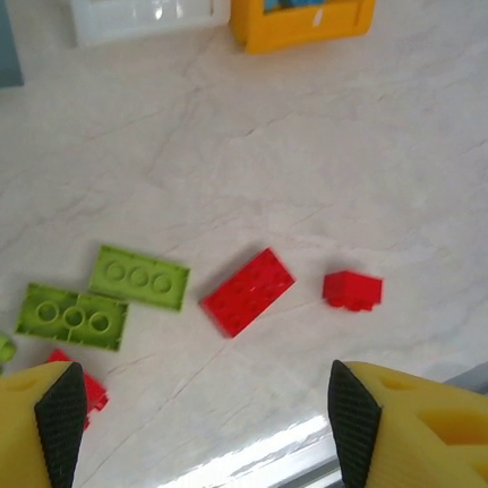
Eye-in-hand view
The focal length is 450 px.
If we cropped this photo down to only its left half, would the small red brick seen at (352, 290) still be in it?
No
If the small red brick seen at (352, 290) were dragged vertically to the bottom of the photo, would the bottom-right quarter contain it?
Yes
